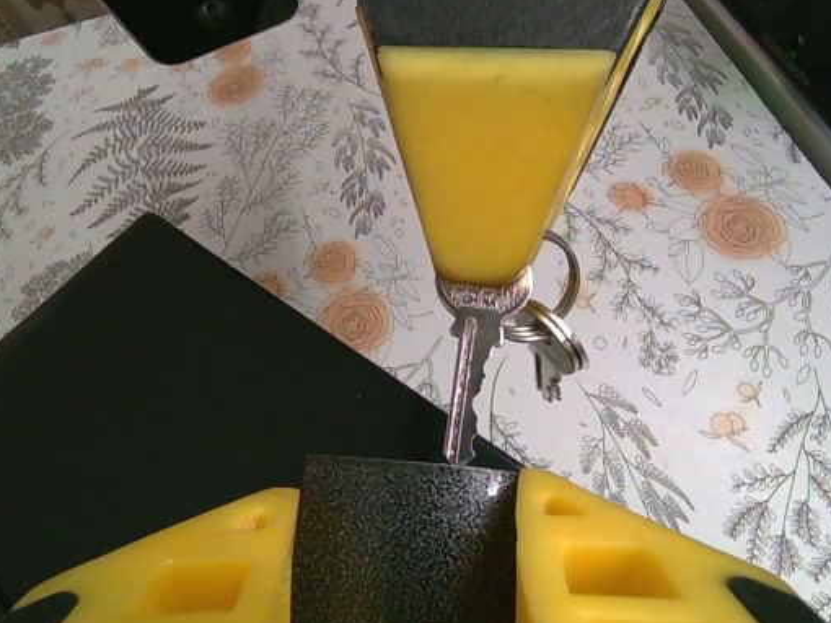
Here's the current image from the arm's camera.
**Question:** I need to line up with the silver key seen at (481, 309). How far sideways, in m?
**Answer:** 0.014 to the right

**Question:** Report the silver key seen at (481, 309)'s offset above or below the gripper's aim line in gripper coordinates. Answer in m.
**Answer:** 0.022 up

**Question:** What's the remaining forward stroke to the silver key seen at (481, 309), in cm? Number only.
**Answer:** 2.4

